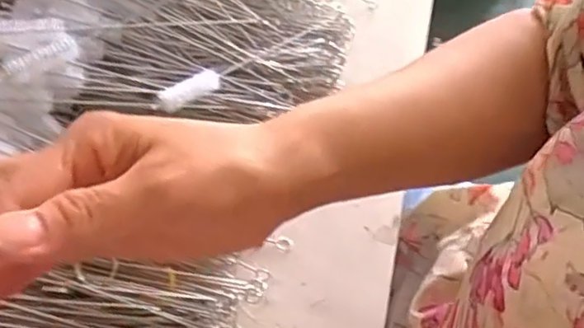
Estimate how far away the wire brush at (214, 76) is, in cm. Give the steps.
Opposite edges: (157, 107), (316, 25)
Physical span across the view ~ 13.6 cm
Apparent span = sqrt((316 - 157)**2 + (107 - 25)**2) = 179 px
Focal length ~ 600 px
Depth = focal length * physical span / apparent span = 600 * 13.6 / 179 = 45.6 cm
